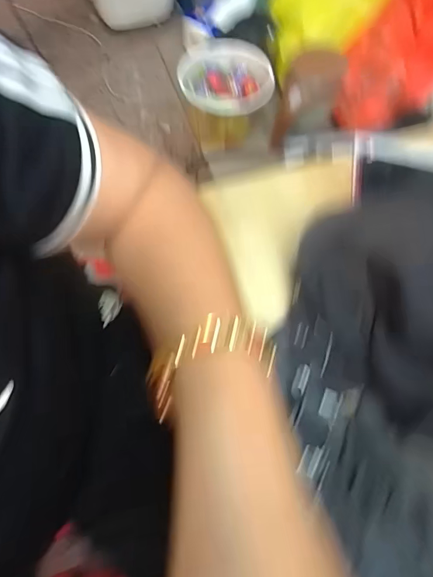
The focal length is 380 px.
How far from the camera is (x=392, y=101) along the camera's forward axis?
24.70 inches

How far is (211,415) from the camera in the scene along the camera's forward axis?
0.500ft

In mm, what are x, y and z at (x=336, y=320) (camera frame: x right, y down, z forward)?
(97, 21, 333)

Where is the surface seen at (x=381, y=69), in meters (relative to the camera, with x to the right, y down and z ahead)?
(0.270, -0.363, 0.588)

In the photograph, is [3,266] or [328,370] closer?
[3,266]

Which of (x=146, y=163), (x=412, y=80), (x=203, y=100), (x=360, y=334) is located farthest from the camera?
(x=412, y=80)

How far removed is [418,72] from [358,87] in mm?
88

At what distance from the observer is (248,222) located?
40.8cm

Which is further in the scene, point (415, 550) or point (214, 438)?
point (415, 550)

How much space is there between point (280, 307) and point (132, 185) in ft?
0.635

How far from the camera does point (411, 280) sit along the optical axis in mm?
308

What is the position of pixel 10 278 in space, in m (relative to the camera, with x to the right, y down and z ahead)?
(-0.094, -0.006, 0.166)

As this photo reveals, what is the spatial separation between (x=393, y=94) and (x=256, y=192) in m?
0.399

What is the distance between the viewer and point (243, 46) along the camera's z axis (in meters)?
0.573

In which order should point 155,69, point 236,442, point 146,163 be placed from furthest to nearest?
point 155,69 → point 146,163 → point 236,442

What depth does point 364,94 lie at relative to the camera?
629 millimetres

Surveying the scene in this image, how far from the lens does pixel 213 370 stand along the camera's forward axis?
0.521ft

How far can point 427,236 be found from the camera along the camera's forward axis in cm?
30.5

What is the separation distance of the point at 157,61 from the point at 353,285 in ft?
4.507

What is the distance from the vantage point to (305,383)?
0.337 meters

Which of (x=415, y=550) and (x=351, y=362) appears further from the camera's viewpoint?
(x=351, y=362)

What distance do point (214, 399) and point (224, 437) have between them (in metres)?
0.013
